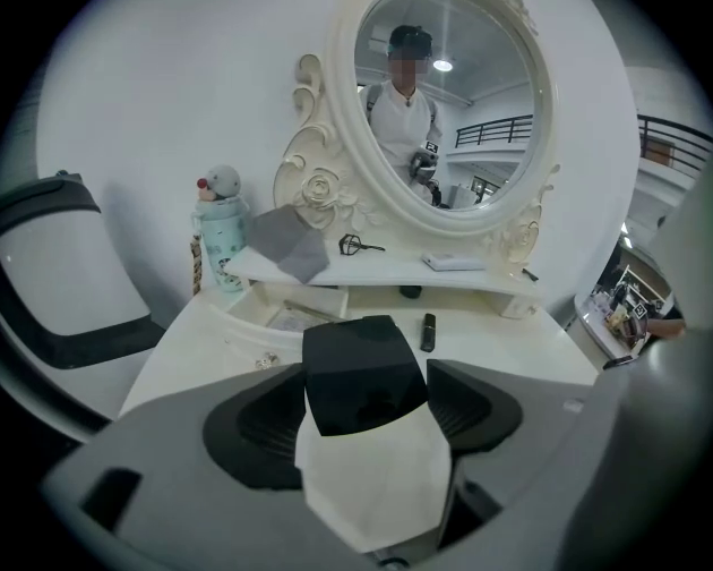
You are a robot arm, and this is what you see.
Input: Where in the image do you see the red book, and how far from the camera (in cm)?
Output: I can't see the red book here.
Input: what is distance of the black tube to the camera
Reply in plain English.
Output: Roughly 26.6 cm.
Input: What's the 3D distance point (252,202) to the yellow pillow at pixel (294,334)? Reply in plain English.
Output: This photo doesn't show any yellow pillow.
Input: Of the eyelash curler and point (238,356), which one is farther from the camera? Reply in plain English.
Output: The eyelash curler is further.
